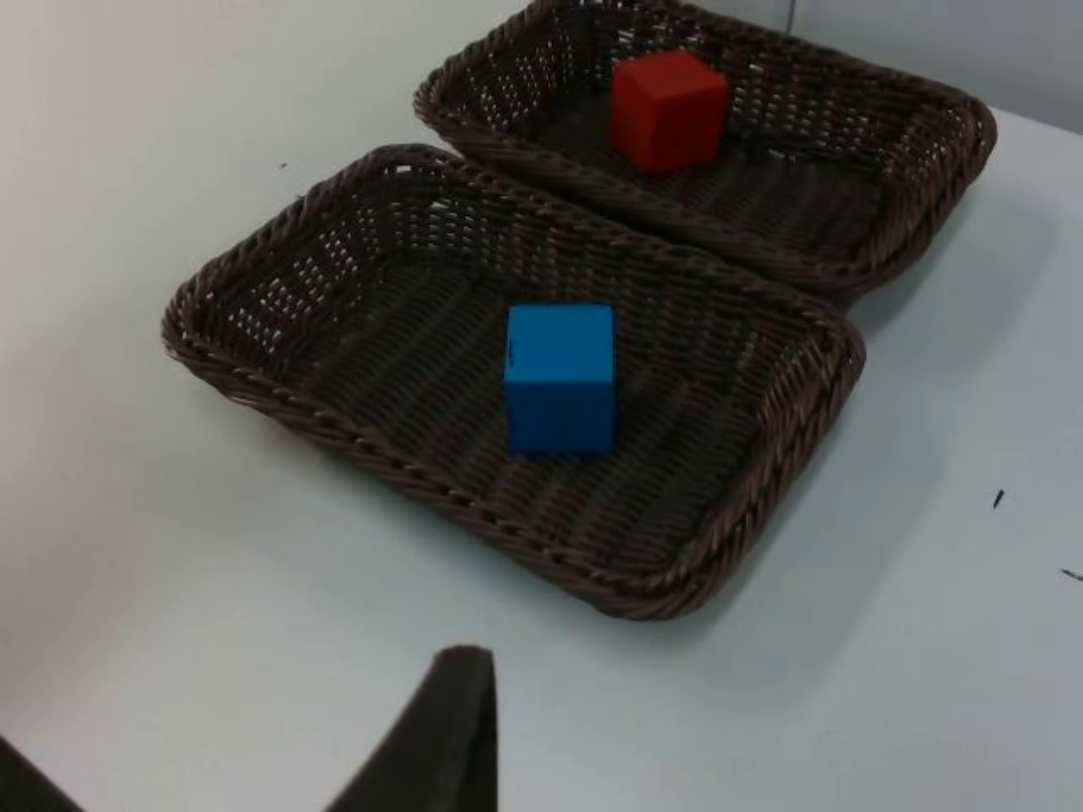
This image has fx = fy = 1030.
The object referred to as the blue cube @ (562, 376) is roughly 71 mm long.
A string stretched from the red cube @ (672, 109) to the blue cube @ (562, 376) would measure 219 mm.
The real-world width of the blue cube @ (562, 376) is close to 49 mm.
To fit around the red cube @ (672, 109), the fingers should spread 68 mm.
